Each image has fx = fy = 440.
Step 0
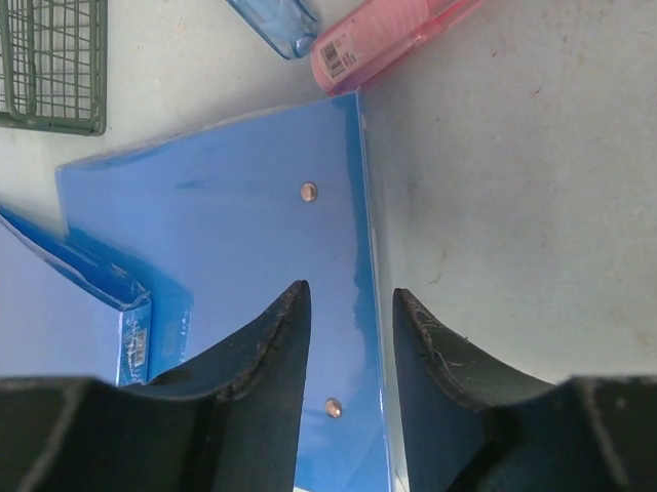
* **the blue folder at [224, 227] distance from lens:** 20.7 centimeters
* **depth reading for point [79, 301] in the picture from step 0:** 24.6 centimeters
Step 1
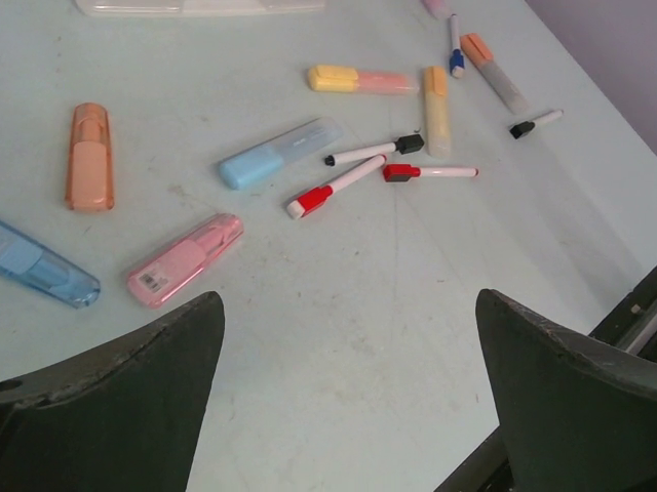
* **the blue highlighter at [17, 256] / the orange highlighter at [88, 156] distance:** 7.8 centimeters
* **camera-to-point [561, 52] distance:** 61.3 centimeters
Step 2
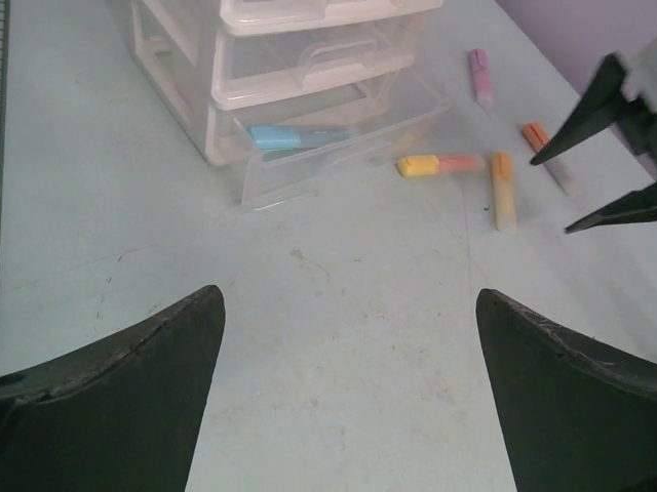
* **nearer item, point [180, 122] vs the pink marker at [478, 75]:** Point [180, 122]
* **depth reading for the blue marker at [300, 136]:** 42.3 centimeters
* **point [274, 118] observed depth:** 43.8 centimeters
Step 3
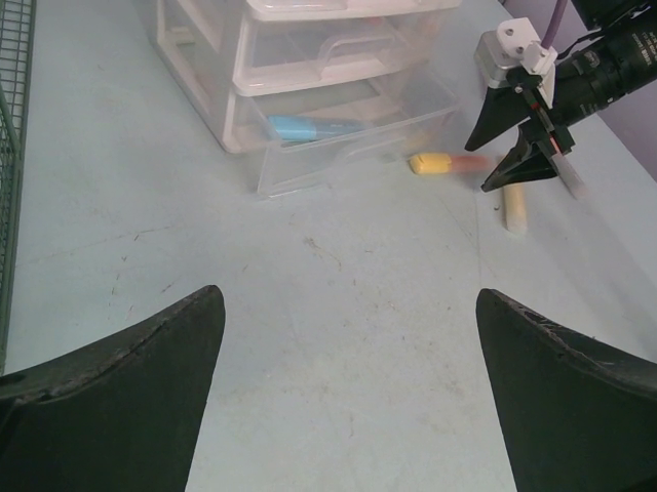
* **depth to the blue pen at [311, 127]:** 42.3 centimeters
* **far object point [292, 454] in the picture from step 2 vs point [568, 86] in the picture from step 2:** Point [568, 86] in the picture from step 2
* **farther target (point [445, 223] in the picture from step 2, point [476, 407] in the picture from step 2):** Point [445, 223] in the picture from step 2
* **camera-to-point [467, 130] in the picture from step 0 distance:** 15.6 centimeters
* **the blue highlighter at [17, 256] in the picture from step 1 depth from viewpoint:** 25.5 centimeters
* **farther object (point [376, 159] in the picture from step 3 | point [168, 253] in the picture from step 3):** Point [376, 159] in the picture from step 3
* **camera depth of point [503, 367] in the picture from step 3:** 12.1 centimeters
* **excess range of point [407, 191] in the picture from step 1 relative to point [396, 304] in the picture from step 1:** 5.6 centimeters
